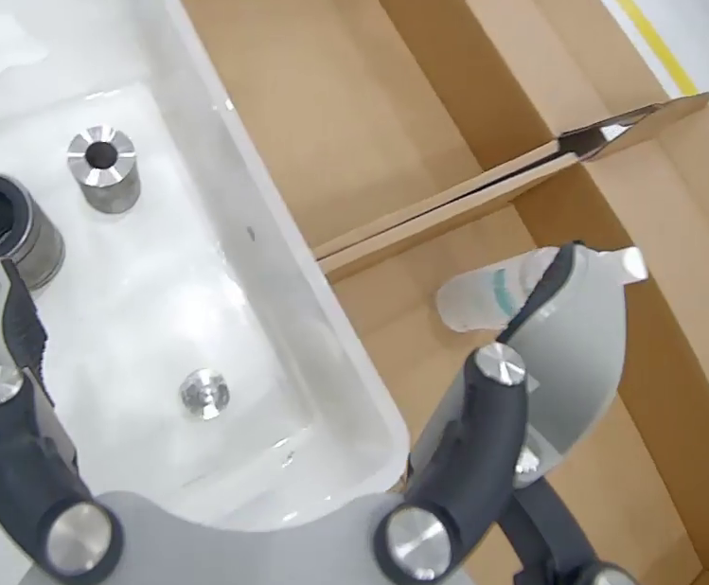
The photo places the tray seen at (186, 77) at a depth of 9.0 inches.
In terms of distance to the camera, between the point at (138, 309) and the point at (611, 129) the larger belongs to the point at (611, 129).
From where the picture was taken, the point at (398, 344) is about 12.8 inches away.
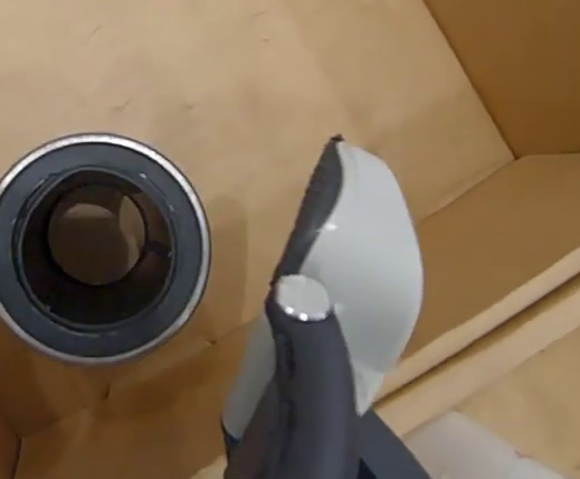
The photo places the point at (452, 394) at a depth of 5.6 inches.
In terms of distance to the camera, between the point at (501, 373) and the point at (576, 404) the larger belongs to the point at (576, 404).
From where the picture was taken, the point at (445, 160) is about 8.2 inches away.
